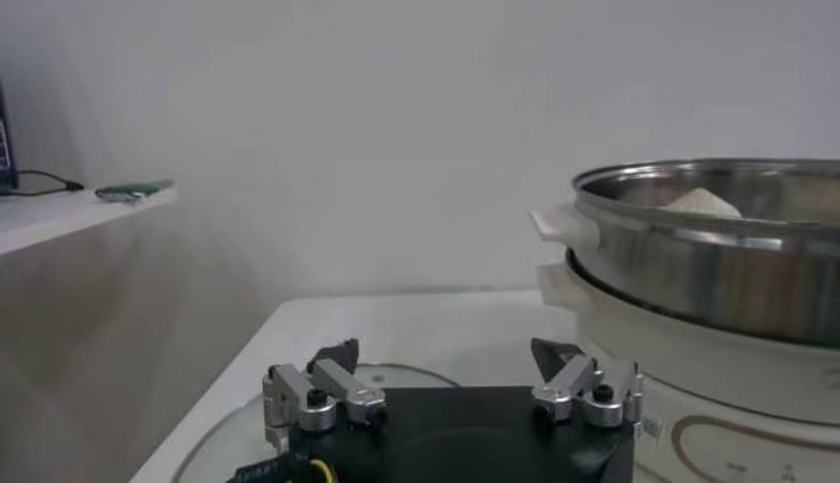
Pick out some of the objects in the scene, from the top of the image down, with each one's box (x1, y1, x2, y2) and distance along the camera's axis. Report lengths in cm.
- black laptop: [0, 85, 17, 193]; 60.8 cm
- metal steamer pot: [532, 159, 840, 348]; 24.2 cm
- green object: [94, 180, 175, 202]; 51.6 cm
- white electric cooker: [539, 264, 840, 483]; 28.4 cm

